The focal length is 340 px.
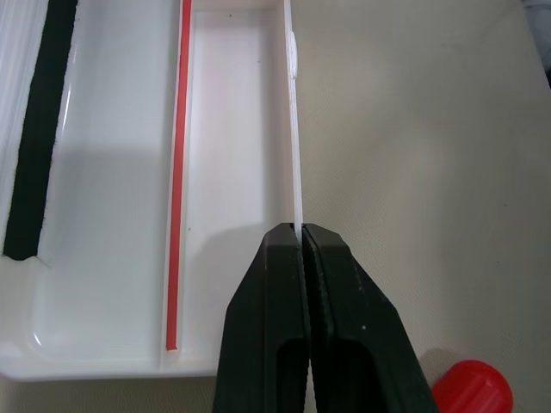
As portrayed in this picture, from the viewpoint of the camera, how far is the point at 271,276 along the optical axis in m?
0.067

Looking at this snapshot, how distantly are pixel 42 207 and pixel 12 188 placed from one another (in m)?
0.010

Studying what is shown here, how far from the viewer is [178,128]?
0.404ft

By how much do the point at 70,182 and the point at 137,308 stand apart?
0.170 ft

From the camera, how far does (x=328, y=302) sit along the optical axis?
0.063 m

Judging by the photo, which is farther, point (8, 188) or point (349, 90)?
point (349, 90)

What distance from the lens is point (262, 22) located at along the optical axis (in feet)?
0.462

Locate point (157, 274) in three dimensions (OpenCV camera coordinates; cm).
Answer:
(-3.8, 2.2, 10.7)

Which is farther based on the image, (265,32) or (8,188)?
(265,32)

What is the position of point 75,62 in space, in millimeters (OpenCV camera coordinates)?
(-75, -54, 125)

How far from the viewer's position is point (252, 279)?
70 mm

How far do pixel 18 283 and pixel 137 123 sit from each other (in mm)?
65

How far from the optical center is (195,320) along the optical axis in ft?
0.337

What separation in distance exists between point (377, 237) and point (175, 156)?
7.7 cm

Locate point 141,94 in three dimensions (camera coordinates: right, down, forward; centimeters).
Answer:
(-5.0, -4.2, 12.6)

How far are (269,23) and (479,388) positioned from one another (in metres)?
0.148

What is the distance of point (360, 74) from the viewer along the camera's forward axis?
0.140 m

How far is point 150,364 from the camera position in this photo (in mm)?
96

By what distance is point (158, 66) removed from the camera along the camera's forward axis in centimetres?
13.1

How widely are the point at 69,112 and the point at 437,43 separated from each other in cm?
15.3
